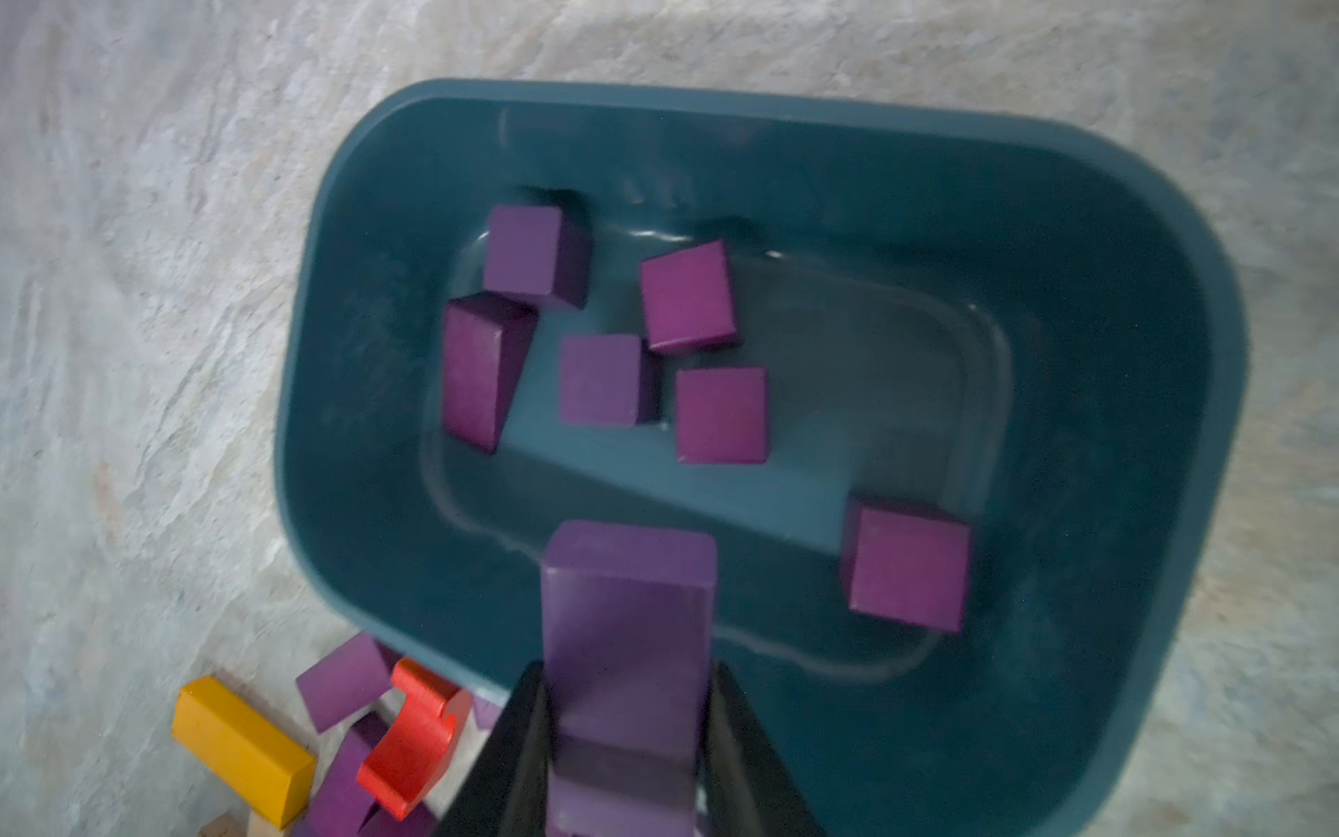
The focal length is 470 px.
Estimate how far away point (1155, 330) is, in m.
0.097
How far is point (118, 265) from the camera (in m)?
0.265
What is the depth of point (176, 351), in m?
0.251
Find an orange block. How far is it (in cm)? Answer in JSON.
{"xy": [406, 762], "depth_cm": 19.2}
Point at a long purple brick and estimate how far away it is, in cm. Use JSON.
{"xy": [346, 681], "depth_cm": 20.7}
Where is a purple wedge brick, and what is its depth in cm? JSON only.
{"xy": [490, 323], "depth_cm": 17.5}
